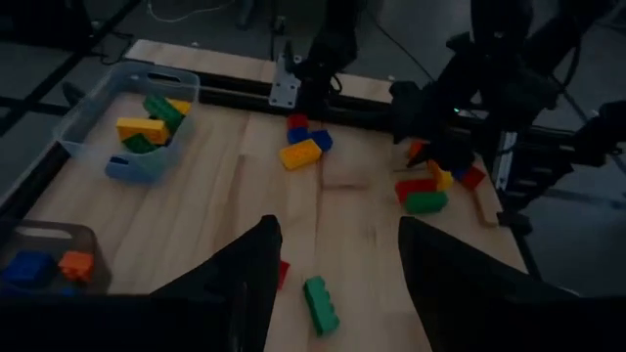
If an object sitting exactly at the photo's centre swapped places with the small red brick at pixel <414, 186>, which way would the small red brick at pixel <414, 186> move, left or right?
left
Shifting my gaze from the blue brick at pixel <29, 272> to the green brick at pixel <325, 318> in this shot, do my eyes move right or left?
right
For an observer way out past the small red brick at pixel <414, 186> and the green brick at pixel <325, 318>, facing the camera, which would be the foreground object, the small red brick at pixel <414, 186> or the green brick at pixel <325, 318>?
the small red brick
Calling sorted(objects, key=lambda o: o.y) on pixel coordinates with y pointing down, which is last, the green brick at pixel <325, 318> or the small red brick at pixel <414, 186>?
the green brick
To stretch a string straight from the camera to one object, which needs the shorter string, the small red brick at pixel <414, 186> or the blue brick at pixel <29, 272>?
the blue brick
